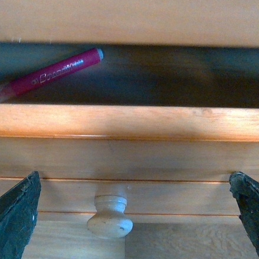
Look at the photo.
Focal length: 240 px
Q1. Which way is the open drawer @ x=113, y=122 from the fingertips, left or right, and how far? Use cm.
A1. 0.8 cm left

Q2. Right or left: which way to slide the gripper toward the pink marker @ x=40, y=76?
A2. Left

